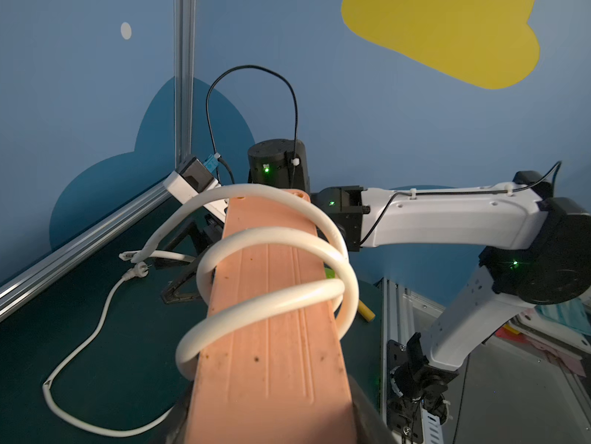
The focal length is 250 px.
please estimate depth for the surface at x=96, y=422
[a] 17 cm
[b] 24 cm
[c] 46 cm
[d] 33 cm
d
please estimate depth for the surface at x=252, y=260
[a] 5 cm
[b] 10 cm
b
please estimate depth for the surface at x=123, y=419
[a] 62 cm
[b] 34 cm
b
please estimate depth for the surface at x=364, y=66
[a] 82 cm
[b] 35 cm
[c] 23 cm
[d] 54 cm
d
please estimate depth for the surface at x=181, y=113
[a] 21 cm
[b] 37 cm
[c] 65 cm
c
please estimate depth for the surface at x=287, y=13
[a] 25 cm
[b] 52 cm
b
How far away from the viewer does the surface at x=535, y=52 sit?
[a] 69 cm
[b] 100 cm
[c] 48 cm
c
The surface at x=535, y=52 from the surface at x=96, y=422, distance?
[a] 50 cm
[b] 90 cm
b
